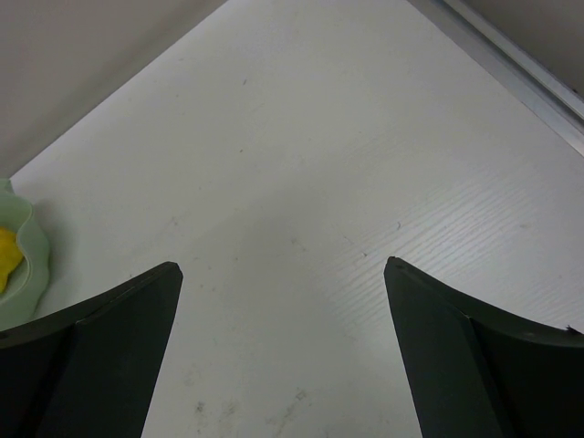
Distance from camera to the spot at pixel <265, 80> minus distance to the spot at pixel <421, 37>: what is it? 5.4 cm
Checking: how far is the spot at pixel <354, 26> from my camera right now? 38.2 cm
What's the z-distance of the spot at pixel <180, 332> from the camera? 34.8 cm
Camera-to-spot at pixel <355, 13> range? 38.7 cm
Is distance camera to the spot at pixel <10, 318> smaller than 80 cm? Yes
how far is the spot at pixel <366, 30> from the spot at pixel <354, 26> in real life 1.6 cm
Not the pixel distance, the real one: how far is the spot at pixel <180, 332> from the spot at pixel <355, 13>? 38.1 cm
Depth estimate for the spot at pixel <366, 30>, please. 37.5 cm
